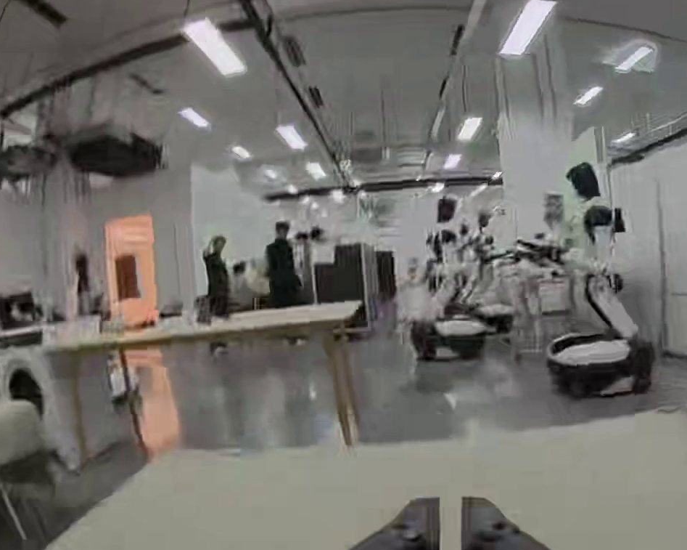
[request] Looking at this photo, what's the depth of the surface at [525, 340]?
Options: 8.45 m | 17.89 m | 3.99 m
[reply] 3.99 m
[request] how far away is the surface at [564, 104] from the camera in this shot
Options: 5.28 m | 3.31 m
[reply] 5.28 m
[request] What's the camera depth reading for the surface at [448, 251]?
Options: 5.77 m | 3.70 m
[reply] 3.70 m
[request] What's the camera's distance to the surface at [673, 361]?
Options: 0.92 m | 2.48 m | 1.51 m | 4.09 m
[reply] 2.48 m
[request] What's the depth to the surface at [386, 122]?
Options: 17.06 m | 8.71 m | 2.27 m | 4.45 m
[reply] 8.71 m
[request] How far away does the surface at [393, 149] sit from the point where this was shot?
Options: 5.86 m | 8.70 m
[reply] 8.70 m
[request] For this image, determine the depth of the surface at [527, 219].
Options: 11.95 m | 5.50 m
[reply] 5.50 m
